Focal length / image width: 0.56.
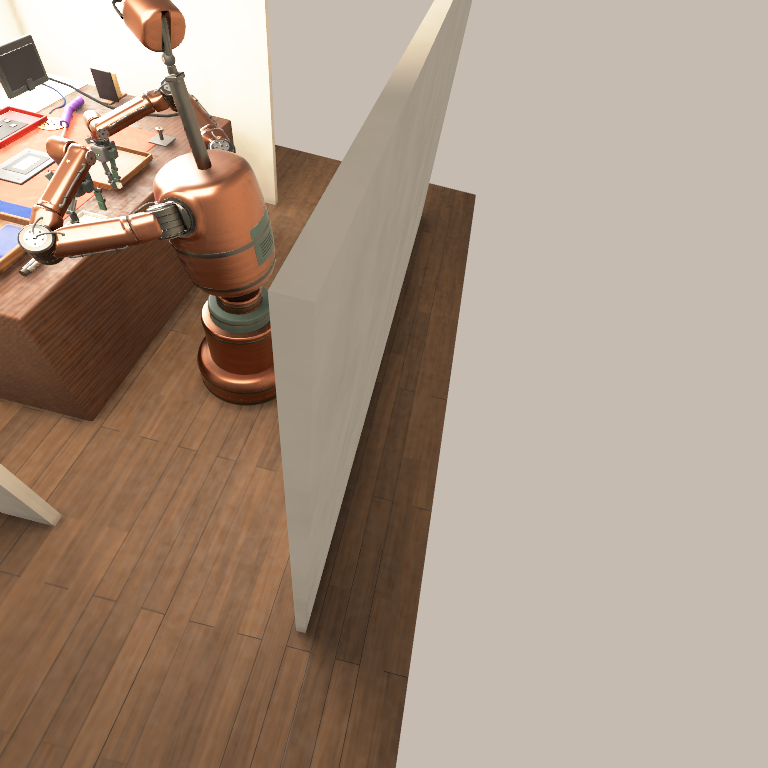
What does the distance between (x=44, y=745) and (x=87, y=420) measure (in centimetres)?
129.7

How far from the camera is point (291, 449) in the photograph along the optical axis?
0.568 meters

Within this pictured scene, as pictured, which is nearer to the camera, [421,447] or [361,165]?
[361,165]

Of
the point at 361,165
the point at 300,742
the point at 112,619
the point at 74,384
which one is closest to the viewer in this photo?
the point at 361,165

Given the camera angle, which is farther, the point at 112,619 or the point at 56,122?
the point at 56,122

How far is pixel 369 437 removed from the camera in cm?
237.0

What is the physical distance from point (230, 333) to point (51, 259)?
748 millimetres

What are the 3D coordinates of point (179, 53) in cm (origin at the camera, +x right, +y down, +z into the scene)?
(-132.2, -213.7, 283.3)

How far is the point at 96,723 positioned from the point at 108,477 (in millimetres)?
949

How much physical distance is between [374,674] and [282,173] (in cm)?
376.3

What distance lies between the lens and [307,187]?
3.768 metres

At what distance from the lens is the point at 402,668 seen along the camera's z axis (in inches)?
69.02

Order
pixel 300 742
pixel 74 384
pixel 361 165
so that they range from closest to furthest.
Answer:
pixel 361 165
pixel 300 742
pixel 74 384

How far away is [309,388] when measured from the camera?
0.455 meters

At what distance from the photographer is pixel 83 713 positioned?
153.4 centimetres

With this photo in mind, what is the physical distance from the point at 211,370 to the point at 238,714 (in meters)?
1.473

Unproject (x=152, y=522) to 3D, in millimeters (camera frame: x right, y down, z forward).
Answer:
(-1029, 615, 1947)

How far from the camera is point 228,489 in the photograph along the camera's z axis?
2087 millimetres

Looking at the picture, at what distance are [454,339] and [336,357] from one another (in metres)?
2.409

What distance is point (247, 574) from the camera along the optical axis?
6.158ft

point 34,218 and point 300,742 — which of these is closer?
point 34,218

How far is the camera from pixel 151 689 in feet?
5.250

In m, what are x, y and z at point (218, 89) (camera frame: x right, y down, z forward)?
(-1.116, -1.985, 2.954)
